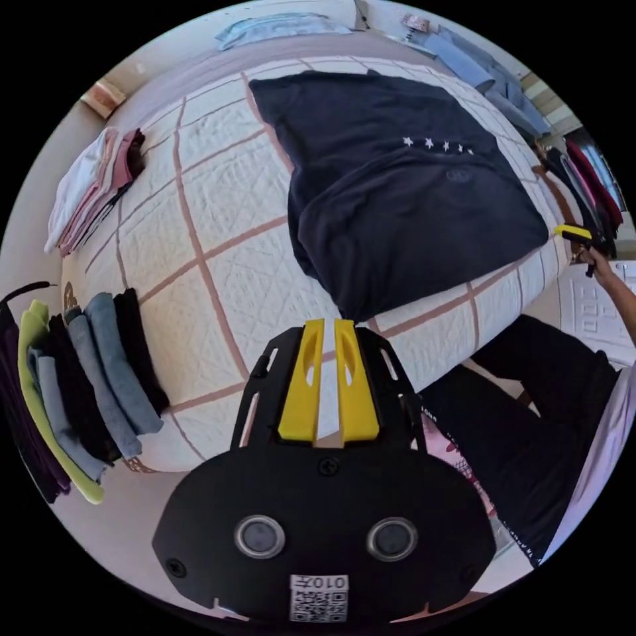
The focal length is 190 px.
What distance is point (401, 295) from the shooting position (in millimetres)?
208

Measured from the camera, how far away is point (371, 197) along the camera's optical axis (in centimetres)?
19.5

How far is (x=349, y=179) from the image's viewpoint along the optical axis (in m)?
0.189

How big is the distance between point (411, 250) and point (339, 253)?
0.093m

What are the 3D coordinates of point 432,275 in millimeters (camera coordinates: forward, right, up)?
(208, 145, 62)

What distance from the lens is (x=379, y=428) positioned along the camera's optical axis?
62 millimetres

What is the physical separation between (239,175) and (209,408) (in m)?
0.329

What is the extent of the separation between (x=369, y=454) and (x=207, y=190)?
0.326 meters

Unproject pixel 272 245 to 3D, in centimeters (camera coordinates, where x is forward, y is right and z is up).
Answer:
(20.5, -5.6, 9.3)

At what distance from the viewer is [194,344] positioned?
211 millimetres

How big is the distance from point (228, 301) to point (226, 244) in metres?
0.074

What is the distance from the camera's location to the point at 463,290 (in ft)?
0.717

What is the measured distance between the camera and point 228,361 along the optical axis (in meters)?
0.212

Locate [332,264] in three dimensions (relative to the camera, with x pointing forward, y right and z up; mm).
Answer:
(198, 15, 65)

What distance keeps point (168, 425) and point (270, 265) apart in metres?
0.313

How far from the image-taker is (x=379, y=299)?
0.206m

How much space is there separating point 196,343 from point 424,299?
0.304m

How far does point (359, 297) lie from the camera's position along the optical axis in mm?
201
